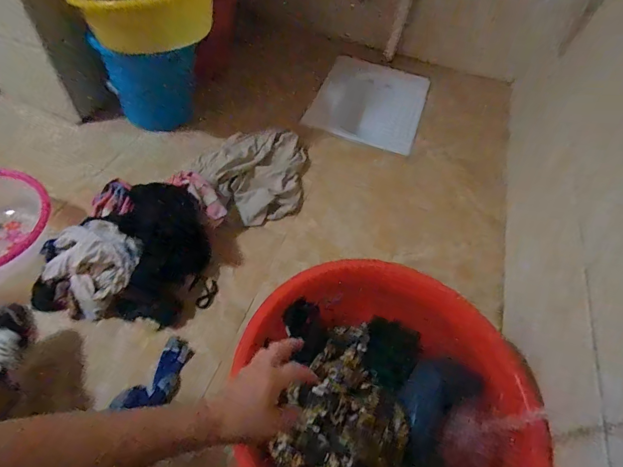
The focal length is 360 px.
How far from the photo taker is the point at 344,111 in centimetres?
149.1

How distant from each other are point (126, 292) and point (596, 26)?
1.360m

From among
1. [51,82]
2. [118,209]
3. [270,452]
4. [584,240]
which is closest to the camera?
[270,452]

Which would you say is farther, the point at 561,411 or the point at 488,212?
the point at 488,212

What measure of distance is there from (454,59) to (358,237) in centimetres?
107.1

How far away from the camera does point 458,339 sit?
73.7 centimetres

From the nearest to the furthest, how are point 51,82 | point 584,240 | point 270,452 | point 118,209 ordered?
1. point 270,452
2. point 584,240
3. point 118,209
4. point 51,82

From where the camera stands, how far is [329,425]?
60.7cm

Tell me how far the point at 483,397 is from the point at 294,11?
4.713 feet

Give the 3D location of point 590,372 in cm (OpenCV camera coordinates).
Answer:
(44.3, 22.4, 60.9)

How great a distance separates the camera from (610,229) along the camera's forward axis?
2.248 ft

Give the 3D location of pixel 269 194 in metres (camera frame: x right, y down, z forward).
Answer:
(-0.126, -0.113, 1.041)

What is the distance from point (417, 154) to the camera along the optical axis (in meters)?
1.279

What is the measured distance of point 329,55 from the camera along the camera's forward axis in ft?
5.050

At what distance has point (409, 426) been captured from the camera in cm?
60.5

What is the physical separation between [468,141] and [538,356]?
0.792 m

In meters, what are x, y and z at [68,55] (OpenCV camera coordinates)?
(-0.698, -0.509, 0.972)

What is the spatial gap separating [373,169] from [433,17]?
32.16 inches

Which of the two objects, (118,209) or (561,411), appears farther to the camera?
(118,209)

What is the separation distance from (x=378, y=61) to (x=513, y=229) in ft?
3.190

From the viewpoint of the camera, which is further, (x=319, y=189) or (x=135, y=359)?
(x=319, y=189)

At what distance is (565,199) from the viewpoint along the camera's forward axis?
2.793 feet

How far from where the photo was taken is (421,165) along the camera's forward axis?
1.261m
